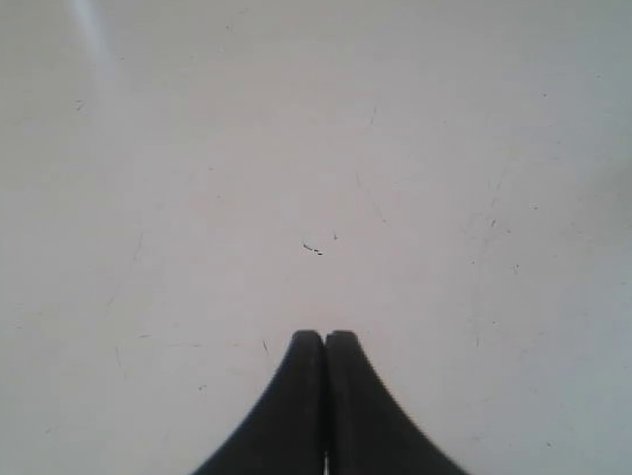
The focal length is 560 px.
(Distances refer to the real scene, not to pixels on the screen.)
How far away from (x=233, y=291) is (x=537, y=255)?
162mm

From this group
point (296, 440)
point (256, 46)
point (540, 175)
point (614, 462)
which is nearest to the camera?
point (296, 440)

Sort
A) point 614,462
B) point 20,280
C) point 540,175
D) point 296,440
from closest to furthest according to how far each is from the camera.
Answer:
point 296,440 → point 614,462 → point 20,280 → point 540,175

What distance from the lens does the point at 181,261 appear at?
307mm

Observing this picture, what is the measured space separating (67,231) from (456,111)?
275 millimetres

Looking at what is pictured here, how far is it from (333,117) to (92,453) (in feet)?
0.892

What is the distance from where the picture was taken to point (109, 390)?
250 mm

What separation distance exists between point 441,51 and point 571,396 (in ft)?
1.078

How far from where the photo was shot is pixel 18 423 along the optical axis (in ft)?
0.784

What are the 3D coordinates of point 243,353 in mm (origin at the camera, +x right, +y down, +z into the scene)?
(-33, 53, 262)

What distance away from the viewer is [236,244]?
1.034ft

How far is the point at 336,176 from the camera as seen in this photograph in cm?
35.9

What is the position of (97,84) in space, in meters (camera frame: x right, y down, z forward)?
(-0.176, -0.123, 0.456)

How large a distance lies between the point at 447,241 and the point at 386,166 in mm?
76

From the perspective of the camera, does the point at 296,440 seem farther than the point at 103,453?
No

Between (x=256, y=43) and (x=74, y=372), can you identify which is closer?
(x=74, y=372)

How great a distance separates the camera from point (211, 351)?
263 millimetres

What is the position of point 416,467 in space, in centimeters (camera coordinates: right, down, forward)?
(1.2, 2.8, 7.1)

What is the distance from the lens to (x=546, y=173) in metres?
0.356

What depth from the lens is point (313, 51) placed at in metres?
0.490

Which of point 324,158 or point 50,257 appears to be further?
point 324,158

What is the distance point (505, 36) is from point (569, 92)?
0.330 feet

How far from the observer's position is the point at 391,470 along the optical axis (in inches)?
2.76
